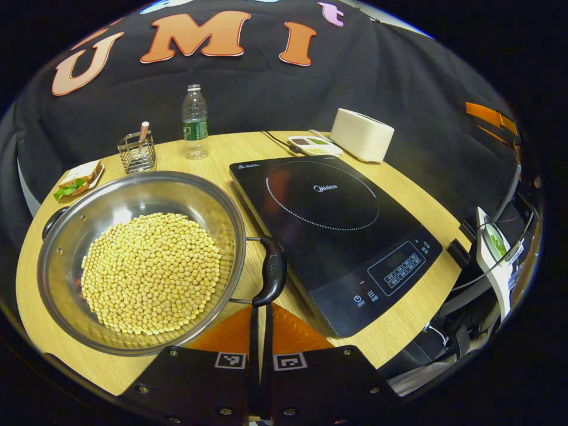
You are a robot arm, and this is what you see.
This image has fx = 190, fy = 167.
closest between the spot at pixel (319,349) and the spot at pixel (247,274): spot at pixel (319,349)
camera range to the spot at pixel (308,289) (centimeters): 17.2
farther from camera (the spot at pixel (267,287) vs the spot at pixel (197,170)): spot at pixel (197,170)
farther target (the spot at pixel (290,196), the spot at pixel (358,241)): spot at pixel (290,196)
